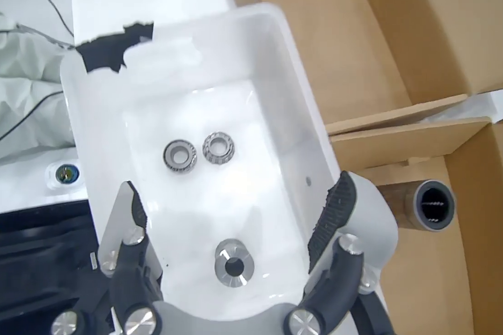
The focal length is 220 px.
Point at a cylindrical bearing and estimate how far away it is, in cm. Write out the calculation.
Location: (218, 147)
Edges: (210, 134), (226, 162)
Apparent span = sqrt((226 - 210)^2 + (162 - 134)^2) = 32 px
Actual span ≈ 3.6 cm
Distance = focal length * actual span / apparent span = 220 * 3.6 / 32 = 24.8 cm
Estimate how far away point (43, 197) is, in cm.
46.1
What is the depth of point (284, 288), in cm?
25.0
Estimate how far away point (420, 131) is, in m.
0.213
